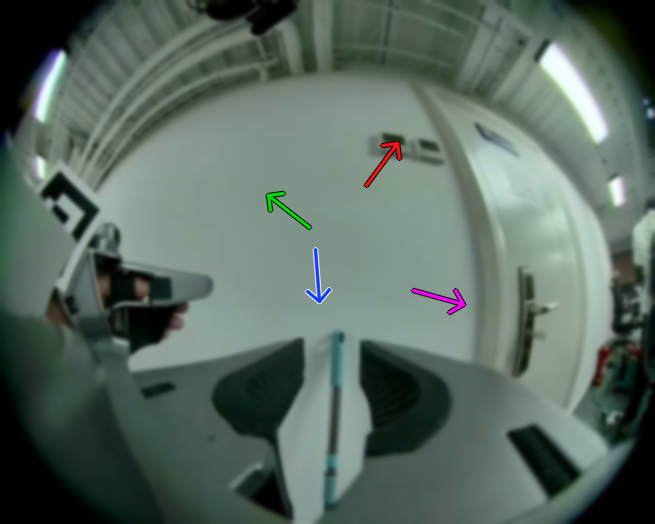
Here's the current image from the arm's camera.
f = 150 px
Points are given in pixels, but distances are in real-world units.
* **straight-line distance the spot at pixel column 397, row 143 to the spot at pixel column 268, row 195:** 39.4 centimeters
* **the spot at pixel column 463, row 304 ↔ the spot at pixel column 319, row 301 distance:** 32.5 centimeters
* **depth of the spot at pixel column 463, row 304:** 28.4 centimeters
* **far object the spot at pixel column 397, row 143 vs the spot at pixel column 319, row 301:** the spot at pixel column 397, row 143
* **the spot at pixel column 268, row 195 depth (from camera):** 35.1 centimeters
